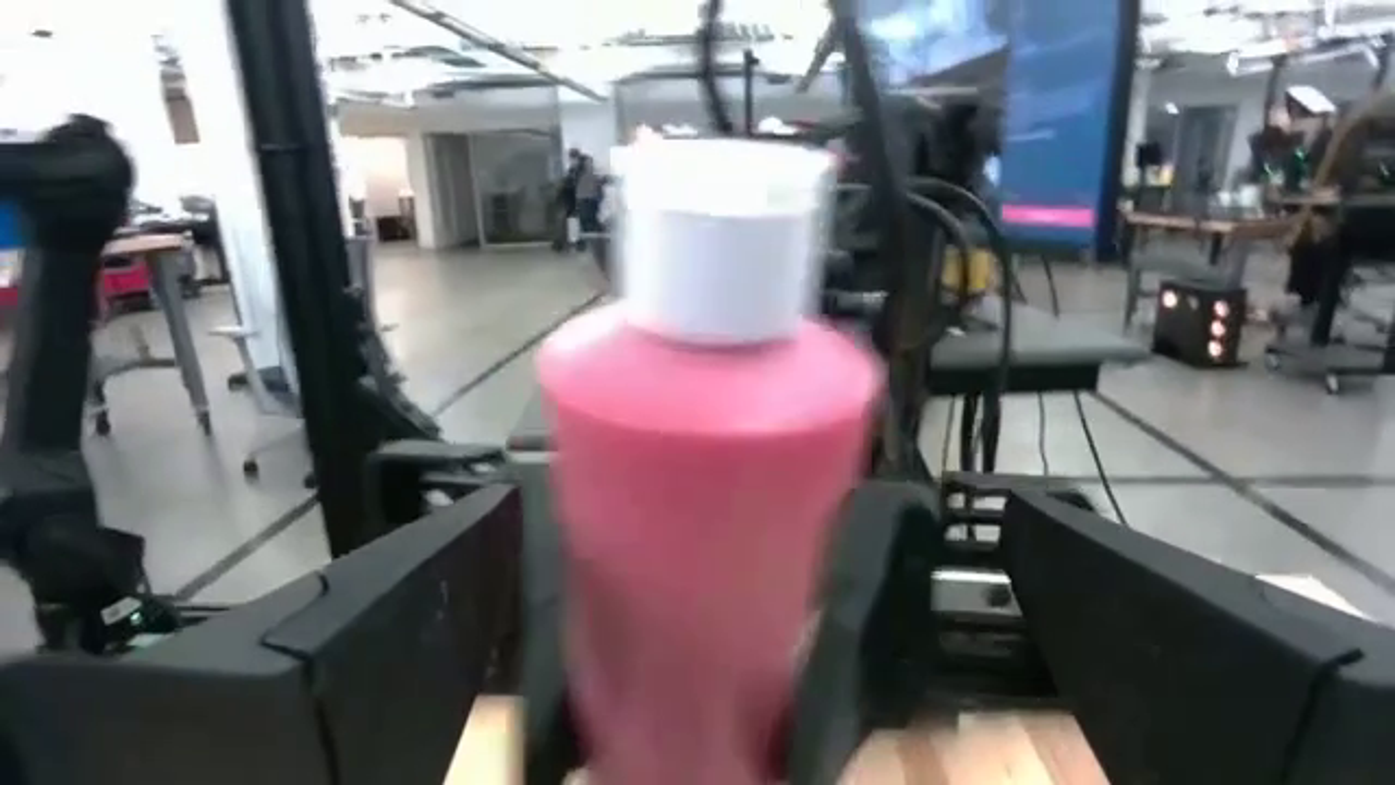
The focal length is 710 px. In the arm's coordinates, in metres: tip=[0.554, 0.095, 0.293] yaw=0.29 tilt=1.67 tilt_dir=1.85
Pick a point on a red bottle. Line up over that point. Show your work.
Red bottle: pixel (705, 437)
Going straight down, the gripper lands at: (767, 690)
Error right in the image ≈ -0.008 m
Error up in the image ≈ -0.020 m, after correcting for the viewing angle (in raw pixels, the point is above the landing spot)
Image right, in the arm's axes = (cos(yaw), sin(yaw)) = (cos(0.29), sin(0.29)) = (0.958, 0.286)
Image up, in the arm's axes = (-sin(yaw), cos(yaw)) = (-0.286, 0.958)
Move = error right × image right + error up × image up = -0.008 × (0.958, 0.286) + (-0.020) × (-0.286, 0.958) = (-0.002, -0.021) m
Target = tip + move = (0.554, 0.095) + (-0.002, -0.021) = (0.552, 0.074) m
Distance to move = √((-0.002)² + (-0.021)²) = 0.021 m
Lined up before the move (within 0.02 m)? 0.021 ≥ 0.02, so no
